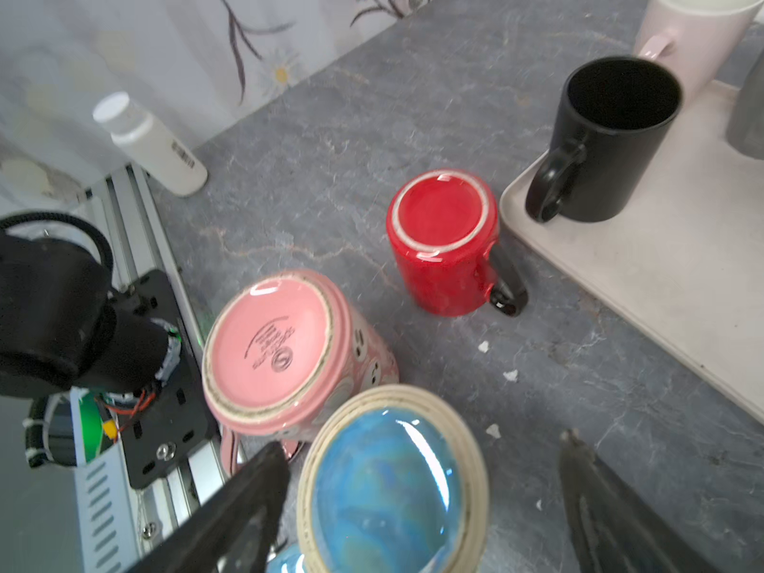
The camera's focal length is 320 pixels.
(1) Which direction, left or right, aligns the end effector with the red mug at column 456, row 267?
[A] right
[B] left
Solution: A
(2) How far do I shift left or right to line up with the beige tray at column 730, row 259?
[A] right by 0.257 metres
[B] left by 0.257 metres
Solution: A
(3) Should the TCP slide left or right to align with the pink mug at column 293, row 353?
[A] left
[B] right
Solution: A
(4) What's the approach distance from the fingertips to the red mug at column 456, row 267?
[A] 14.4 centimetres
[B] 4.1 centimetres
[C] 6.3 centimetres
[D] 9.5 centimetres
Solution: A
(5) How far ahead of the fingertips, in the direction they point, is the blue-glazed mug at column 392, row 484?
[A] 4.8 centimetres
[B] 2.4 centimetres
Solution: B
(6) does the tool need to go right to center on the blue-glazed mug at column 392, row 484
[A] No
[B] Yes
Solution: A
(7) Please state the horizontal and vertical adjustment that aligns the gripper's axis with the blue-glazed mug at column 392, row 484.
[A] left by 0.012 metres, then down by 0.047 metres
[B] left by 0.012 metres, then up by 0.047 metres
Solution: A
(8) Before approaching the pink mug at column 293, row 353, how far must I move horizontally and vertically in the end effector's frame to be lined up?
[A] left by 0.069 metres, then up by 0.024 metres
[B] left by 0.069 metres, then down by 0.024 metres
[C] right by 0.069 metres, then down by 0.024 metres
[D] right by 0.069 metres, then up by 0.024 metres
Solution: B
